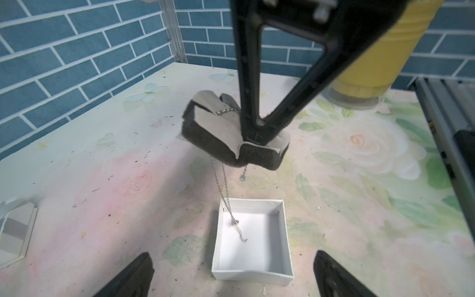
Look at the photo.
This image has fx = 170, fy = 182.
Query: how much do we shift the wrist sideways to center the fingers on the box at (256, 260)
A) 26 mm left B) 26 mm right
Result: B)
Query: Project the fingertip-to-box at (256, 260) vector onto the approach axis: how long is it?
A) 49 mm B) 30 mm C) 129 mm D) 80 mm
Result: A)
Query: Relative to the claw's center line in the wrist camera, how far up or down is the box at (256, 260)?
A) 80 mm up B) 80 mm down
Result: B)
